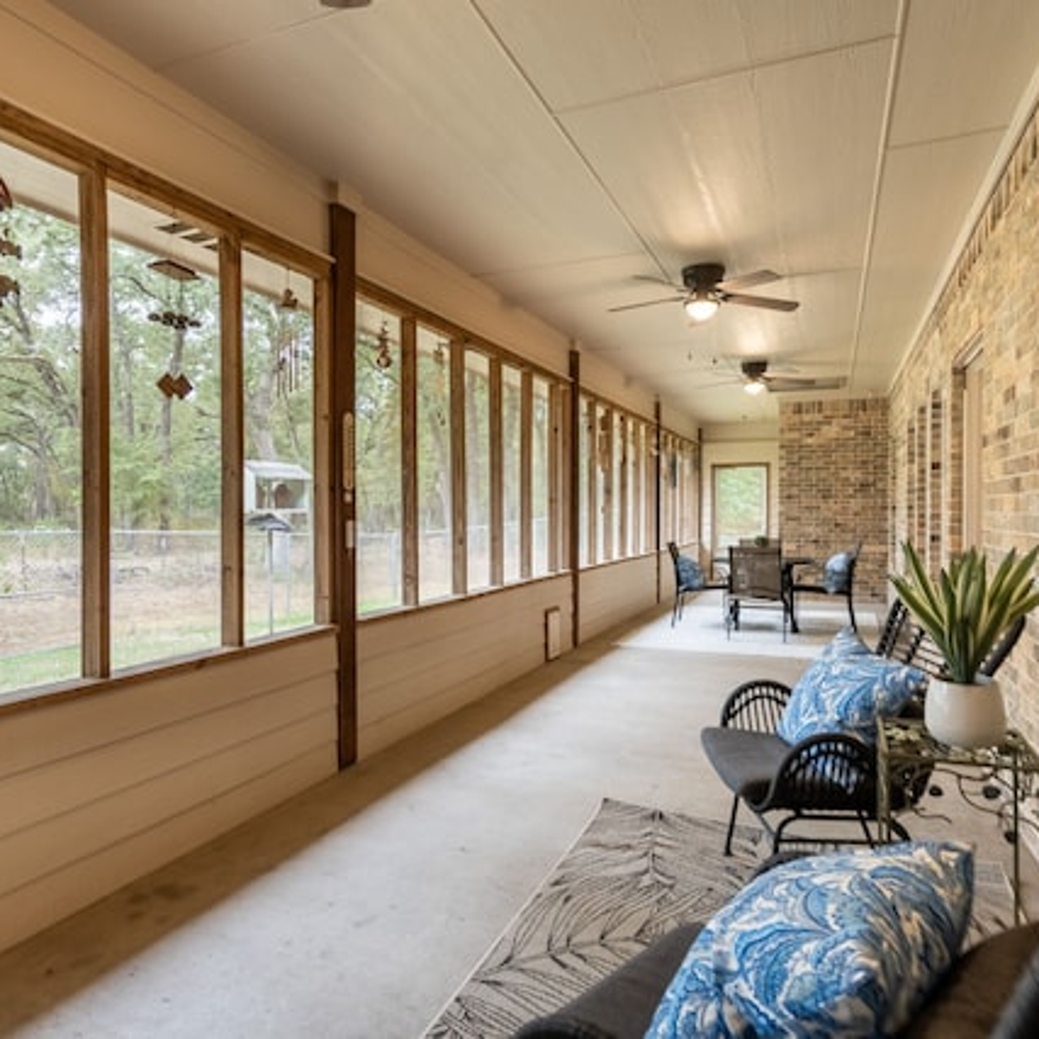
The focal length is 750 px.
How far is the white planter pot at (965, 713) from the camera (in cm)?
204.1
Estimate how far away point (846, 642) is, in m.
2.92
